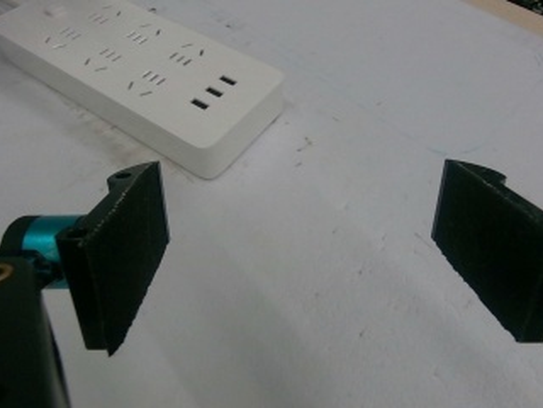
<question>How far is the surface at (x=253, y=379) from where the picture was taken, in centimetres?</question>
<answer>16.9 centimetres</answer>
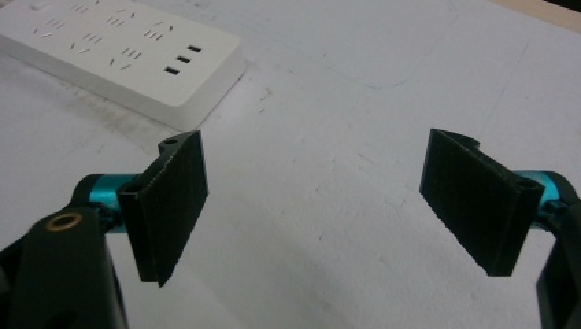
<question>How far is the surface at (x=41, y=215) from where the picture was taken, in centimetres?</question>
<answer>19.1 centimetres</answer>
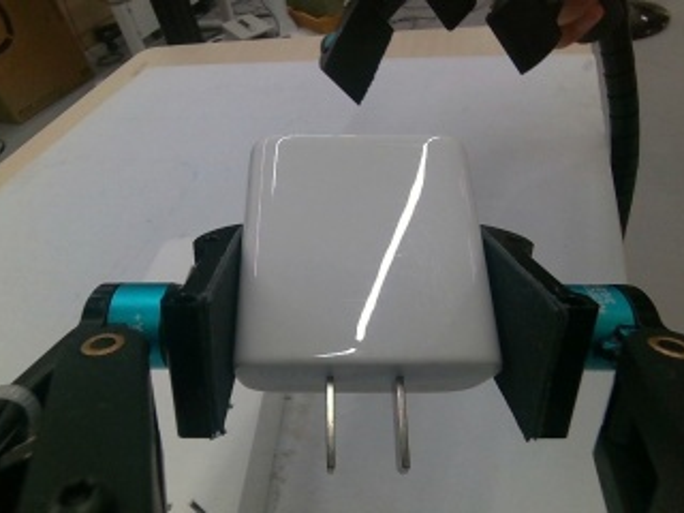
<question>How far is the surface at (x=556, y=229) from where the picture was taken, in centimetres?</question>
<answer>28.0 centimetres</answer>
